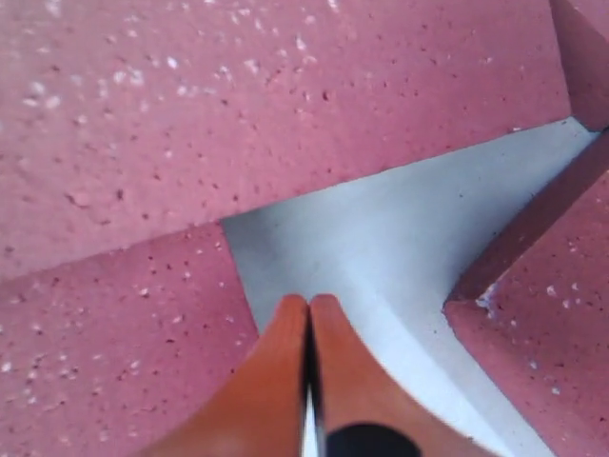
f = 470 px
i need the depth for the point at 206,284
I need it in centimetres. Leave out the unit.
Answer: 15.1
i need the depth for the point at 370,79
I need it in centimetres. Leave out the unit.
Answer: 13.7
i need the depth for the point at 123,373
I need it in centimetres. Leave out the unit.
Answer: 14.2
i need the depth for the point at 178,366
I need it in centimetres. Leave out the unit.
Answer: 14.5
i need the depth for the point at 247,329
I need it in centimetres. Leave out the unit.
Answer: 15.0
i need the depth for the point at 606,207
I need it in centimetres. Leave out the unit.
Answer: 18.0
